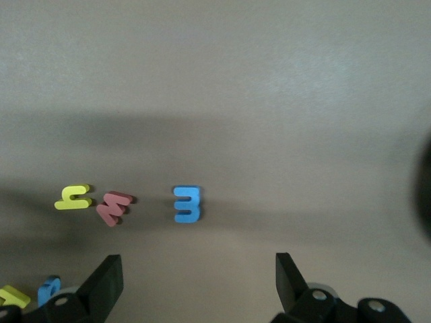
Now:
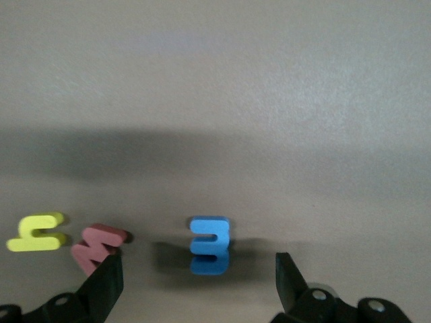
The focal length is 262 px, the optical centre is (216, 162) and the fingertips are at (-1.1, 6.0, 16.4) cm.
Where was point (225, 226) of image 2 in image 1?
[197, 191]
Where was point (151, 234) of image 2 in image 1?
[149, 197]
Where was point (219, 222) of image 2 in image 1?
[192, 188]
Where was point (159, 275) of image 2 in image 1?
[155, 223]
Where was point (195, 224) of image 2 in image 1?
[177, 190]
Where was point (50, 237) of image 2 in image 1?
[82, 200]
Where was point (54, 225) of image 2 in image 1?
[84, 192]
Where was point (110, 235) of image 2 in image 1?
[121, 198]
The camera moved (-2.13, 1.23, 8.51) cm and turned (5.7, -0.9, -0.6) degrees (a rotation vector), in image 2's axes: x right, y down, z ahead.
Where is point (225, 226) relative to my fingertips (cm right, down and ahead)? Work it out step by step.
Same point in image 1: (197, 191)
Lens distortion: small
With the camera's turn undone = (197, 191) rotated by (-5.7, 0.9, 0.6) degrees = (200, 218)
Parallax in x = 200 - 225 = -25 px
Pixels from centre = 200 - 216 = -16 px
Depth = (focal length * move right - pixels from centre * move ahead) / parallax = (262 * (-2.13) - (-16) * 8.51) / (-25) = (-558.06 - (-136.16)) / (-25) = -421.9 / (-25) = 16.9 cm
Right of the camera = (x - centre x) * depth / focal length = (225 - 216) * 16.9 / 262 = 0.6 cm
Down from the camera = (y - centre y) * depth / focal length = (226 - 162) * 16.9 / 262 = 4.1 cm
Offset = (right, down, depth) - fingertips = (0.6, 4.1, 16.9) - (-1.1, 6.0, 16.4) = (1.7, -1.9, 0.5) cm
Would closing now pinch that exact spot? maybe
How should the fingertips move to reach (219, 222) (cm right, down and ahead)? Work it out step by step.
Same point in image 1: (192, 188)
Lens distortion: small
With the camera's turn undone = (192, 188) rotated by (-5.7, 0.9, 0.6) degrees = (195, 214)
Parallax in x = 195 - 219 = -24 px
Pixels from centre = 195 - 216 = -21 px
Depth = (focal length * move right - pixels from centre * move ahead) / parallax = (262 * (-2.13) - (-21) * 8.51) / (-24) = (-558.06 - (-178.71)) / (-24) = -379.35 / (-24) = 15.8 cm
Right of the camera = (x - centre x) * depth / focal length = (219 - 216) * 15.8 / 262 = 0.2 cm
Down from the camera = (y - centre y) * depth / focal length = (222 - 162) * 15.8 / 262 = 3.6 cm
Offset = (right, down, depth) - fingertips = (0.2, 3.6, 15.8) - (-1.1, 6.0, 16.4) = (1.3, -2.4, -0.6) cm
Would closing now pinch that exact spot? no
